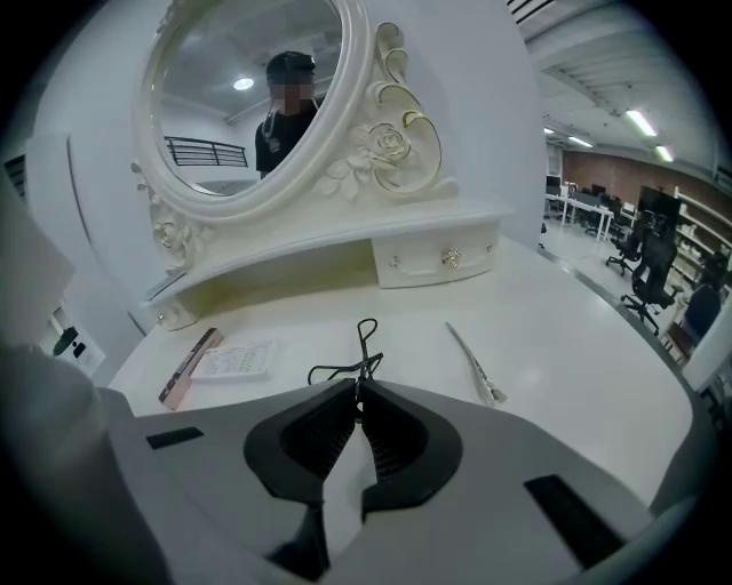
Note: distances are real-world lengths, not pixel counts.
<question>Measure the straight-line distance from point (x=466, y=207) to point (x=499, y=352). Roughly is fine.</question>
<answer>18 centimetres</answer>
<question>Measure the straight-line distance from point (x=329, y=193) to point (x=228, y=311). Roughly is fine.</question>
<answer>29 centimetres</answer>
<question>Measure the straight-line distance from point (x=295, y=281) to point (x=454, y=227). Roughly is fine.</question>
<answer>28 centimetres</answer>
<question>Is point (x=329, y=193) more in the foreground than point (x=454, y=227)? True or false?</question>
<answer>false</answer>
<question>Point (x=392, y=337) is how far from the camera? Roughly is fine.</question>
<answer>16 centimetres</answer>
